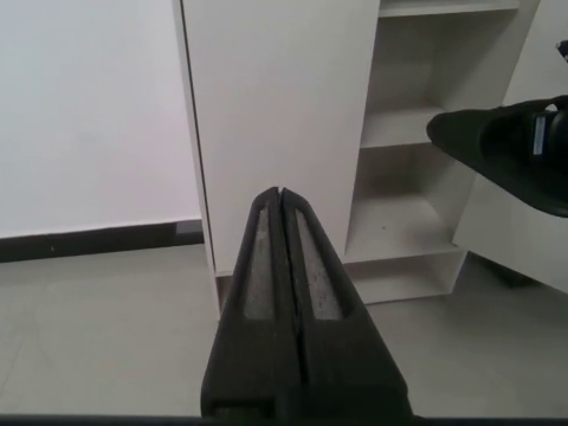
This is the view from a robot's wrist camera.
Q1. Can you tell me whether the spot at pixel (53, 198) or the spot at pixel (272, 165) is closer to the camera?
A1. the spot at pixel (272, 165)

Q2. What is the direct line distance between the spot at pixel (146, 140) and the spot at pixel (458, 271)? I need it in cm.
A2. about 63 cm

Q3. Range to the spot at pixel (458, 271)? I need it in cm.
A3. about 75 cm

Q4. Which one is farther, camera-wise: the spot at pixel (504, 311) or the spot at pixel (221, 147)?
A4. the spot at pixel (504, 311)

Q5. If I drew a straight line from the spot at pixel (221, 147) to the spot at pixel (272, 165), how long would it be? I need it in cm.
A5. about 7 cm

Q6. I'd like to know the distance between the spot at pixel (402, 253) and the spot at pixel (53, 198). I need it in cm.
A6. about 66 cm

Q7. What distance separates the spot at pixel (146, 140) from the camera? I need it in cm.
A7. about 69 cm

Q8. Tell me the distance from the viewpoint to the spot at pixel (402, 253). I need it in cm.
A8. about 69 cm

